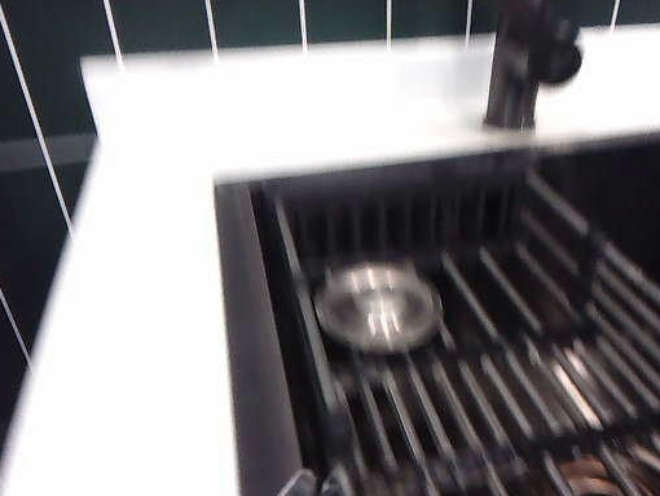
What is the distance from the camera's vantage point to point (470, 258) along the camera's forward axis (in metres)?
0.47

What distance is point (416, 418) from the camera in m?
0.33

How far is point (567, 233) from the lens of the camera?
396mm

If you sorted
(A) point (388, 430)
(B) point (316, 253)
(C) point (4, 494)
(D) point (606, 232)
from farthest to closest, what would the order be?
(D) point (606, 232)
(B) point (316, 253)
(A) point (388, 430)
(C) point (4, 494)

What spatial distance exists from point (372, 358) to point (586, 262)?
5.99 inches

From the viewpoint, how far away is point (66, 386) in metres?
0.27

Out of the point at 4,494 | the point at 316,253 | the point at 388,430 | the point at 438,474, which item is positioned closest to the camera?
the point at 4,494

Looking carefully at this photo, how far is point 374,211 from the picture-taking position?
0.44m

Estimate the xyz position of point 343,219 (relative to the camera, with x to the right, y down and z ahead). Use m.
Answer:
(0.010, -0.021, 0.436)

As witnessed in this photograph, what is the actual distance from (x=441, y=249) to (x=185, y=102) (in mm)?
255

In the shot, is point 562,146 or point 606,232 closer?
point 562,146

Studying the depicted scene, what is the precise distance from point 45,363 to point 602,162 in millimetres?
425

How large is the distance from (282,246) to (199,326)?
0.10 metres

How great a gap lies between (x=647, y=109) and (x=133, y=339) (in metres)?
0.51

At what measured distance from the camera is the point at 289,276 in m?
0.35

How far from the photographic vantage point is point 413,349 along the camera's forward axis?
0.37 metres

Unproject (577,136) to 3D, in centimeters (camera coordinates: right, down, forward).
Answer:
(21.0, -9.5, 48.8)

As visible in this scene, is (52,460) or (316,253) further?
(316,253)

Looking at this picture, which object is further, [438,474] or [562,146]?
[562,146]

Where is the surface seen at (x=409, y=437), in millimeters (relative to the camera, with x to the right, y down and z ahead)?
(43, 103, 315)

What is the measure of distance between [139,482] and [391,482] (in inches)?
4.97

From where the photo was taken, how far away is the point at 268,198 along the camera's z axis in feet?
1.36

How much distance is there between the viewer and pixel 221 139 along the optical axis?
0.52 m
